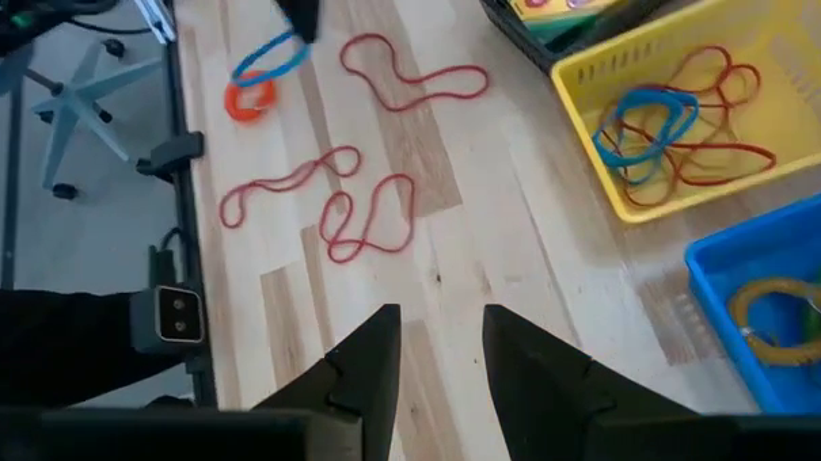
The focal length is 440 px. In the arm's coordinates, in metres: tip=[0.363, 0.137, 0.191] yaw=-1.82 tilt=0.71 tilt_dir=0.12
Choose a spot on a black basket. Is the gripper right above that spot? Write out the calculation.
Black basket: at (607, 22)
Where the gripper would land: (509, 358)
Error right in the picture ≈ 0.080 m
Error up in the picture ≈ 0.207 m
Picture right, in the arm's axes = (cos(yaw), sin(yaw)) = (cos(-1.82), sin(-1.82)) = (-0.247, -0.969)
Picture up, in the arm's axes = (-sin(yaw), cos(yaw)) = (0.969, -0.247)
Move = error right * picture right + error up * picture up = 0.080 * (-0.247, -0.969) + 0.207 * (0.969, -0.247) = (0.181, -0.129) m
Goal = tip + move = (0.363, 0.137) + (0.181, -0.129) = (0.544, 0.008) m
Length of the move = sqrt(0.181^2 + (-0.129)^2) = 0.222 m
Lined up (within 0.02 m)? 0.222 >= 0.02, so no
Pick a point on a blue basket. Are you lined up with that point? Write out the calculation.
Blue basket: at (778, 244)
Where the gripper would land: (509, 358)
Error right in the picture ≈ 0.159 m
Error up in the picture ≈ 0.061 m
Picture right, in the arm's axes = (cos(yaw), sin(yaw)) = (cos(-1.82), sin(-1.82)) = (-0.247, -0.969)
Picture up, in the arm's axes = (-sin(yaw), cos(yaw)) = (0.969, -0.247)
Move = error right * picture right + error up * picture up = 0.159 * (-0.247, -0.969) + 0.061 * (0.969, -0.247) = (0.020, -0.169) m
Goal = tip + move = (0.363, 0.137) + (0.020, -0.169) = (0.383, -0.032) m
Length of the move = sqrt(0.020^2 + (-0.169)^2) = 0.170 m
Lined up (within 0.02 m)? 0.170 >= 0.02, so no
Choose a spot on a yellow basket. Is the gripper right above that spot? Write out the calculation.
Yellow basket: at (775, 33)
Where the gripper would land: (509, 358)
Error right in the picture ≈ 0.180 m
Error up in the picture ≈ 0.196 m
Picture right, in the arm's axes = (cos(yaw), sin(yaw)) = (cos(-1.82), sin(-1.82)) = (-0.247, -0.969)
Picture up, in the arm's axes = (-sin(yaw), cos(yaw)) = (0.969, -0.247)
Move = error right * picture right + error up * picture up = 0.180 * (-0.247, -0.969) + 0.196 * (0.969, -0.247) = (0.145, -0.223) m
Goal = tip + move = (0.363, 0.137) + (0.145, -0.223) = (0.508, -0.086) m
Length of the move = sqrt(0.145^2 + (-0.223)^2) = 0.266 m
Lined up (within 0.02 m)? 0.266 >= 0.02, so no
